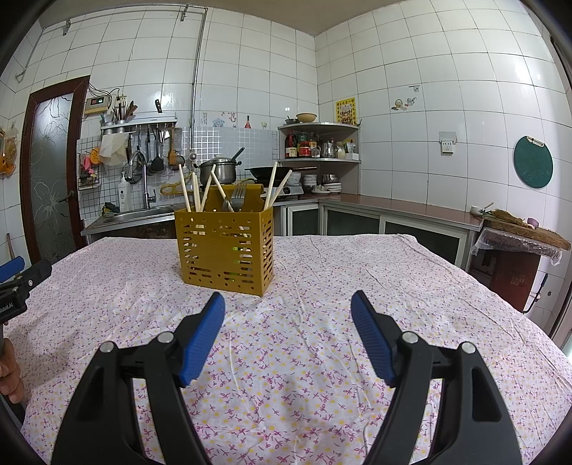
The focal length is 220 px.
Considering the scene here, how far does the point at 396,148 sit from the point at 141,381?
6.443ft

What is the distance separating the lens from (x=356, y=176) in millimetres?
1955

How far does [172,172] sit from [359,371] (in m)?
1.676

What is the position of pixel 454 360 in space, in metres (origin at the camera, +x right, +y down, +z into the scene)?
(0.063, 0.046, 0.054)

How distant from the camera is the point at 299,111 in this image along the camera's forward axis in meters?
2.027

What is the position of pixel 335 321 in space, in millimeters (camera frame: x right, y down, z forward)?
(65, 113, 269)

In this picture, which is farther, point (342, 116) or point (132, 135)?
point (342, 116)

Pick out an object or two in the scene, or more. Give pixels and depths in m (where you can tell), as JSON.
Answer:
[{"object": "yellow perforated utensil holder", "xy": [225, 247], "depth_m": 0.329}, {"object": "corner shelf", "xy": [322, 143]}, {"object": "floral tablecloth", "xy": [315, 285], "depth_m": 0.365}, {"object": "chopping block", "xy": [525, 229]}]

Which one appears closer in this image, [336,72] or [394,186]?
[394,186]

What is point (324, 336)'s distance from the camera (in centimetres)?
24.2

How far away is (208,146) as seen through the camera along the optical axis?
159.1cm

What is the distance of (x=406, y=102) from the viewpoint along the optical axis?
1.359m

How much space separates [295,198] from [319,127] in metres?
0.812

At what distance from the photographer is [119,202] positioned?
48.14 inches

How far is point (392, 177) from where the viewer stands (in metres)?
1.658

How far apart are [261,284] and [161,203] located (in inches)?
56.07

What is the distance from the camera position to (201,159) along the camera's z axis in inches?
62.13

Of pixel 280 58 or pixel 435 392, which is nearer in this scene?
pixel 435 392
